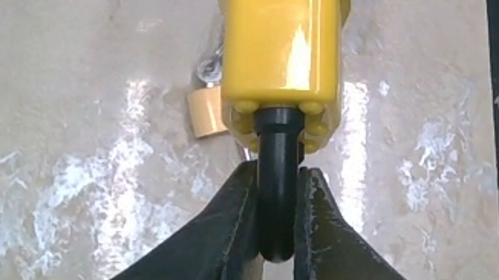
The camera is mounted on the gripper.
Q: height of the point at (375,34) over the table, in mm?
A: 0
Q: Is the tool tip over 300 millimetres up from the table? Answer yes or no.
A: no
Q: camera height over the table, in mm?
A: 324
